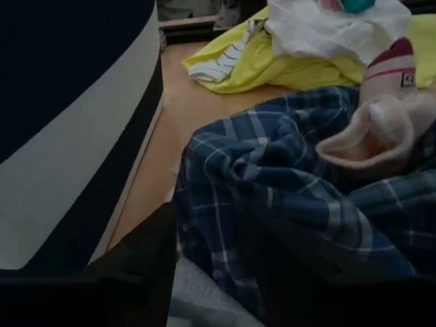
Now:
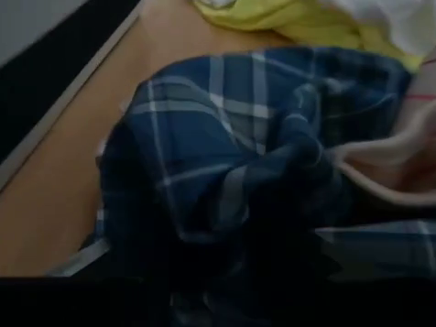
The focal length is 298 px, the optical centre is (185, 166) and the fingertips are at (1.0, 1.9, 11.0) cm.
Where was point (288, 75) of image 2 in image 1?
[273, 119]
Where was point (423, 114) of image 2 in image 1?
[358, 114]
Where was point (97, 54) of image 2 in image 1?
[144, 140]
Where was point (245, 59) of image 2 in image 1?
[244, 115]
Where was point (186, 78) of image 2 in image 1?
[212, 132]
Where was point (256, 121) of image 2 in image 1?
[261, 145]
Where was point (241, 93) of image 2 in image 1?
[247, 134]
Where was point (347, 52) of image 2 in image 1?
[307, 92]
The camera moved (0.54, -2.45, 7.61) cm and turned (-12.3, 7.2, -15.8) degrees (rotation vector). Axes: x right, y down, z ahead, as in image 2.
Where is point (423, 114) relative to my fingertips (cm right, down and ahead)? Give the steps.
Match in image 1: (358, 114)
Lens distortion: small
Corrected for the turn = (358, 114) rotated by (12.3, -7.2, 15.8) degrees = (333, 96)
Parallax in x = 333 - 423 = -90 px
Pixels from centre = 333 - 185 = 148 px
Depth = (focal length * move right - pixels from centre * move ahead) / parallax = (298 * 0.54 - 148 * 7.61) / (-90) = (160.92 - 1126.28) / (-90) = -965.36 / (-90) = 10.7 cm
Right of the camera: about 8.7 cm
Down from the camera: about -1.9 cm
Offset = (right, down, depth) - fingertips = (8.7, -1.9, 10.7) - (1.0, 1.9, 11.0) = (7.7, -3.8, -0.3) cm
Between the fingers? no
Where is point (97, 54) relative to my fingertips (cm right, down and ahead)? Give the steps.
Match in image 1: (144, 140)
Lens distortion: small
Corrected for the turn = (144, 140) rotated by (12.3, -7.2, 15.8) degrees = (121, 56)
Parallax in x = 121 - 97 = 24 px
Pixels from centre = 121 - 185 = -64 px
Depth = (focal length * move right - pixels from centre * move ahead) / parallax = (298 * 0.54 - (-64) * 7.61) / 24 = (160.92 - (-487.04)) / 24 = 647.96 / 24 = 27.0 cm
Right of the camera = (x - centre x) * depth / focal length = (97 - 185) * 27.0 / 298 = -8.0 cm
Down from the camera = (y - centre y) * depth / focal length = (54 - 166) * 27.0 / 298 = -10.1 cm
Offset = (right, down, depth) - fingertips = (-8.0, -10.1, 27.0) - (1.0, 1.9, 11.0) = (-9.0, -12.0, 16.0) cm
Between the fingers? no
